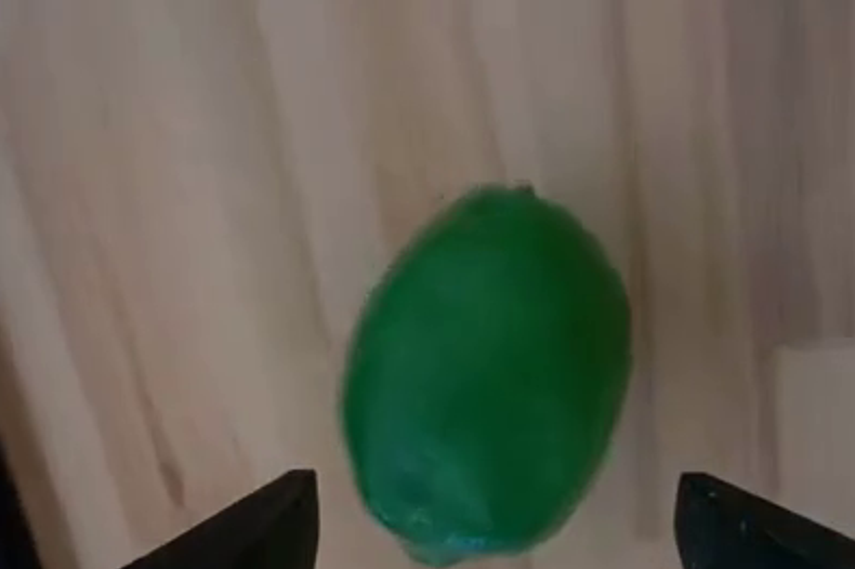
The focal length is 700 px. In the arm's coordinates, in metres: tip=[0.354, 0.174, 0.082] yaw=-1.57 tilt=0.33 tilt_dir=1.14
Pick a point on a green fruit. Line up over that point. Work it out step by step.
Green fruit: at (490, 360)
Spot straight below the gripper: (544, 455)
Error right in the image ≈ -0.011 m
Error up in the image ≈ 0.018 m
Image right, in the arm's axes = (cos(yaw), sin(yaw)) = (cos(-1.57), sin(-1.57)) = (0.001, -1.000)
Image up, in the arm's axes = (-sin(yaw), cos(yaw)) = (1.000, 0.001)
Move = error right * image right + error up * image up = -0.011 * (0.001, -1.000) + 0.018 * (1.000, 0.001) = (0.018, 0.011) m
Goal = tip + move = (0.354, 0.174) + (0.018, 0.011) = (0.372, 0.185) m
Length of the move = sqrt(0.018^2 + 0.011^2) = 0.021 m
Already lined up (within 0.02 m)? 0.021 >= 0.02, so no
